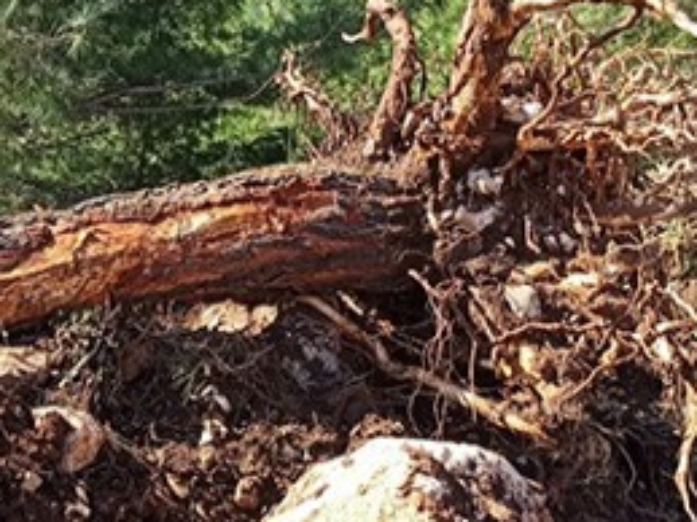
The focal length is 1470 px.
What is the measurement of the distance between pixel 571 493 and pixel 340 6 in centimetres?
505

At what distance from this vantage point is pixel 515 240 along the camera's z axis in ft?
11.1

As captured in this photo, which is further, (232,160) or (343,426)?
(232,160)

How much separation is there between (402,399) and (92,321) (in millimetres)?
720

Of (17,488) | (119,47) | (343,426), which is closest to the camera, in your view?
(17,488)

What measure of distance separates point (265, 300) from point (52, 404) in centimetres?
58

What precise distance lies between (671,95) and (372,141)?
682 millimetres

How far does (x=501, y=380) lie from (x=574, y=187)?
1.55 feet

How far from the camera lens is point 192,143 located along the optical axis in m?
7.52

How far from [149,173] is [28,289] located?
4451 mm

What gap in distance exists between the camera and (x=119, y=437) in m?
2.92

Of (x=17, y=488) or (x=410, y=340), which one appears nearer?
(x=17, y=488)

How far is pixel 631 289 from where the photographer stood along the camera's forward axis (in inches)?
129

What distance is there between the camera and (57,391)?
2.94 m

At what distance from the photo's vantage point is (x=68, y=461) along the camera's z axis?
276 centimetres

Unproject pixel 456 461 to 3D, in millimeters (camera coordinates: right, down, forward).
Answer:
(174, 329, 2448)

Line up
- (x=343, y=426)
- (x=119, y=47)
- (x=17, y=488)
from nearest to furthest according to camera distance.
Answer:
1. (x=17, y=488)
2. (x=343, y=426)
3. (x=119, y=47)

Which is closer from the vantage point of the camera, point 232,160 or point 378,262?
point 378,262

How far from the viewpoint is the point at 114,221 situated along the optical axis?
3.07 m

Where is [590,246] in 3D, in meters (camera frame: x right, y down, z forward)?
(0.54, -0.03, 3.39)

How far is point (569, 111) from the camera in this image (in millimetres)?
3411

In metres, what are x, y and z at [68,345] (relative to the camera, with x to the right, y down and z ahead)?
(-0.58, 0.18, 3.02)

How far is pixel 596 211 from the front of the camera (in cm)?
341
